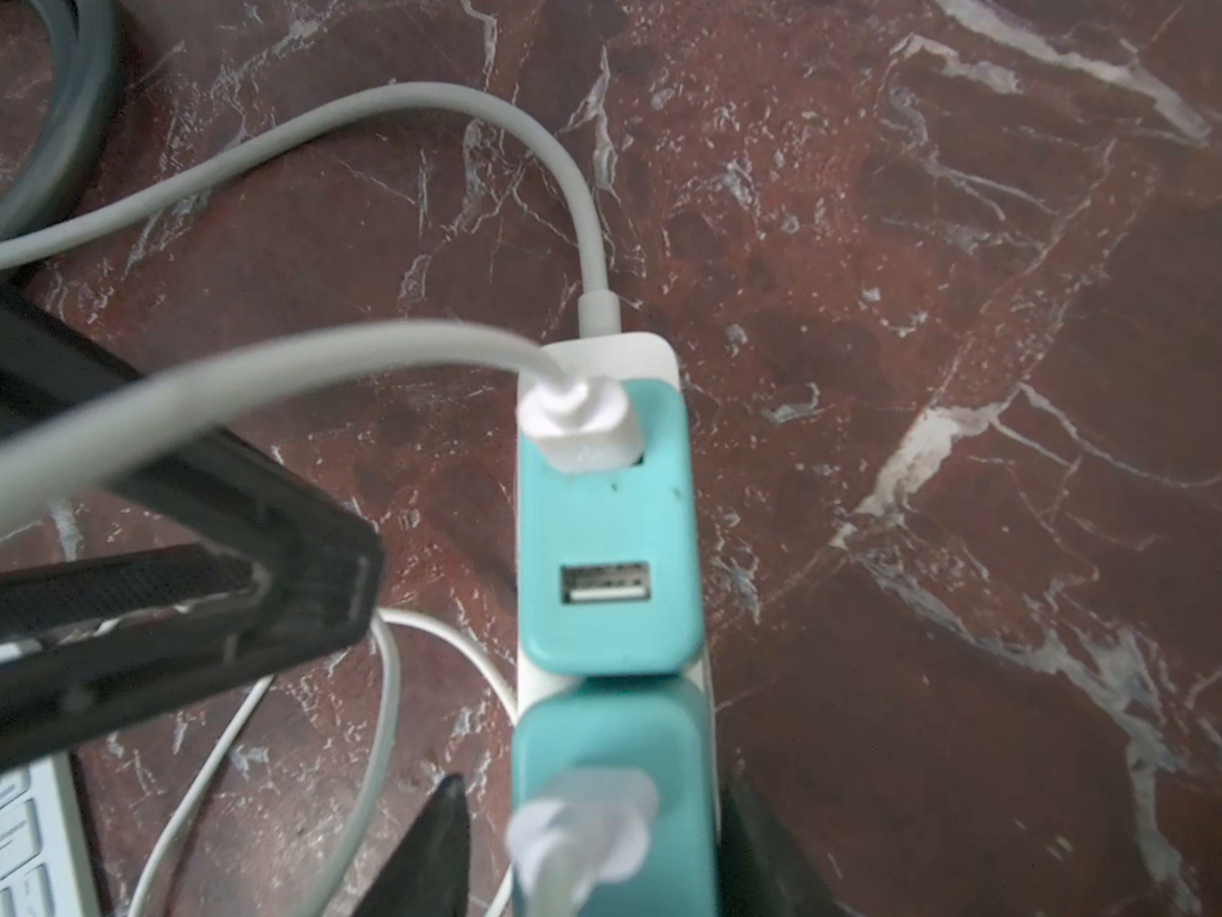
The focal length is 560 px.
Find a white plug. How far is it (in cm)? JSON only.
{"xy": [583, 440], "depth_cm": 7.2}
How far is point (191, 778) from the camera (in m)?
0.16
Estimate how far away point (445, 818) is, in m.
0.08
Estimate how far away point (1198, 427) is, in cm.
13.4
